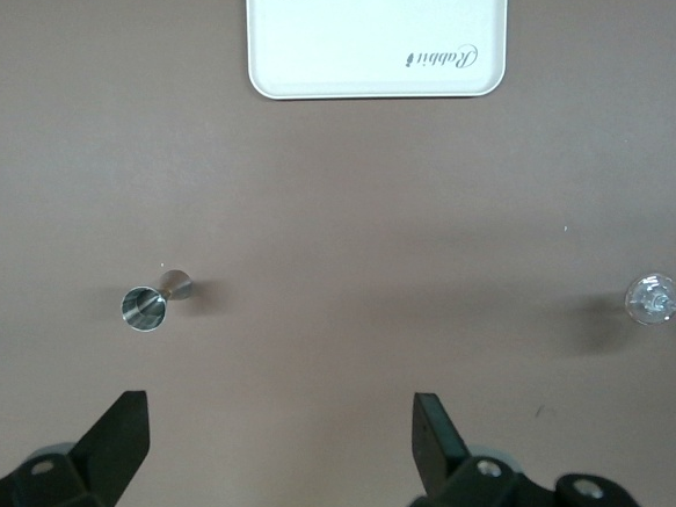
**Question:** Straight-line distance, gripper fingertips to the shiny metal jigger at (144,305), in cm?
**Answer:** 37.3 centimetres away.

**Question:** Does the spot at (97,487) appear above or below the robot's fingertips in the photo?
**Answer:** The spot at (97,487) appears below the robot's fingertips in the photo.

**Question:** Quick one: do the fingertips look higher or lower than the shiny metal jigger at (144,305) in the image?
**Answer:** The fingertips are lower in the image.

